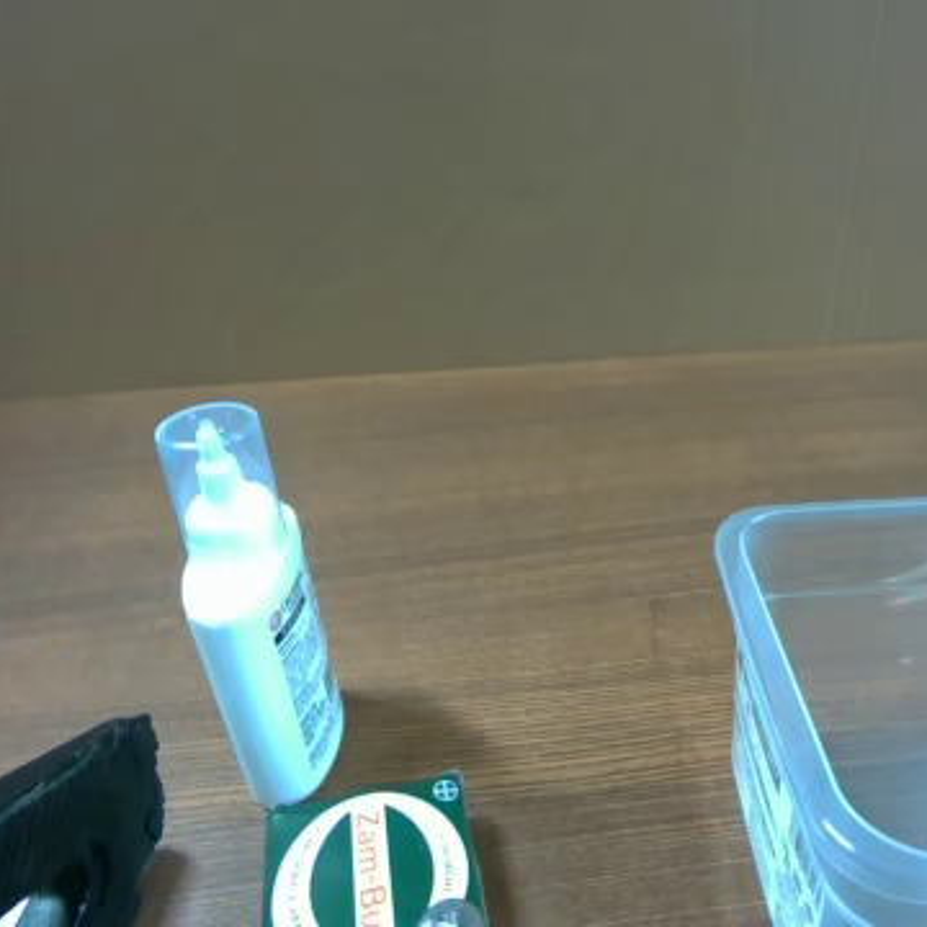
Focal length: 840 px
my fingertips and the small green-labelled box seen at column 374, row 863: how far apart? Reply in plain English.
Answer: From the fingertips, the distance to the small green-labelled box seen at column 374, row 863 comes to 176 millimetres.
